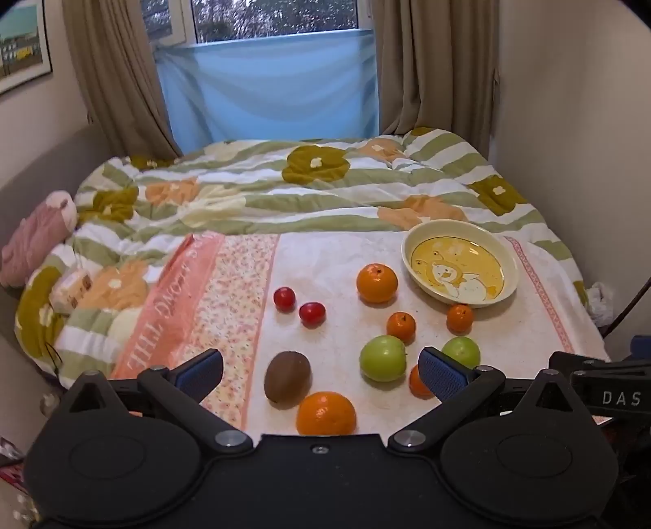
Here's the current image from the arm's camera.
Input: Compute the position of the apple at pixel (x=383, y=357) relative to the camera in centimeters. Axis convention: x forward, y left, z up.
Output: (31.8, -6.6, -8.1)
